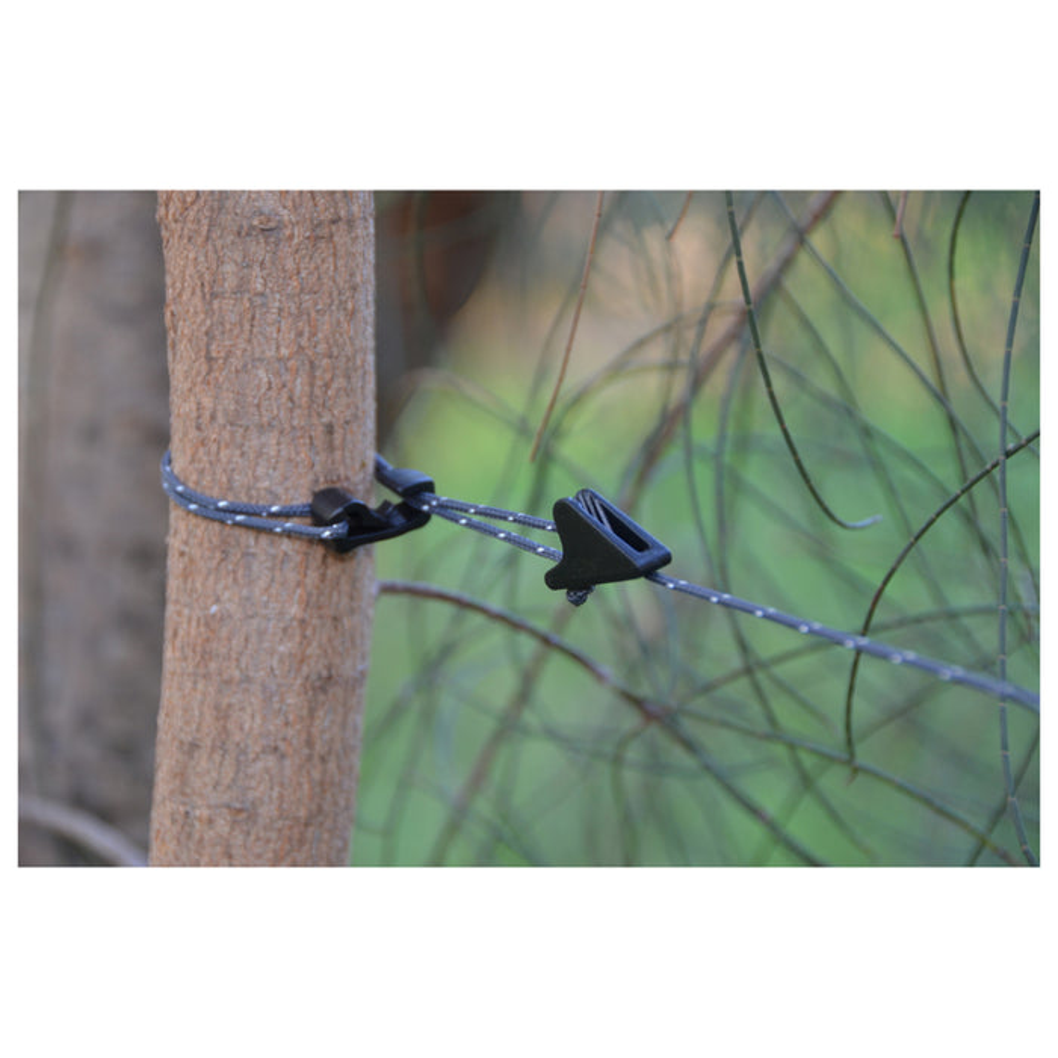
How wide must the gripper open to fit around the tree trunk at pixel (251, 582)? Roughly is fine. Approx. 5 cm.
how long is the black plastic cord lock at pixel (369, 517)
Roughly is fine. Approx. 3 cm.
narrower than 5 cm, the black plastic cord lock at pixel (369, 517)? Yes.
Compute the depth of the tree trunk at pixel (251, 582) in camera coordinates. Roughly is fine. Approx. 40 cm.
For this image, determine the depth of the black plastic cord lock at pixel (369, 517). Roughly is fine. Approx. 40 cm.
